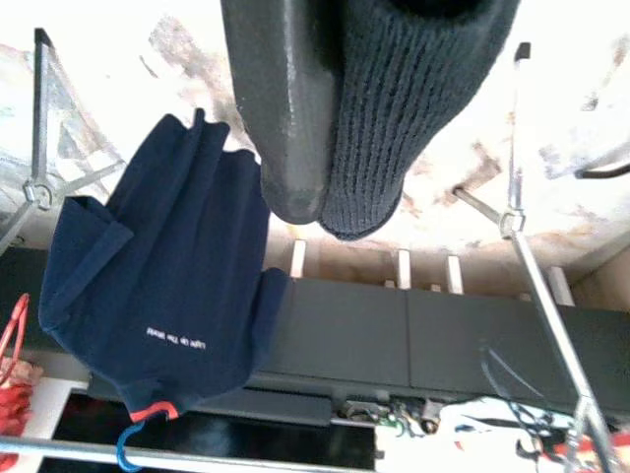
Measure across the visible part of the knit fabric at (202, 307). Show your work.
Actual span ~ 40.4 cm
Edge pixels: (111, 197), (253, 368)
Apparent span = sqrt((253 - 111)**2 + (368 - 197)**2) = 222 px
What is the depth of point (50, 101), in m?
1.04
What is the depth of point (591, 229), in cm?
126.0
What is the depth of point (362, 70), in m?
0.07
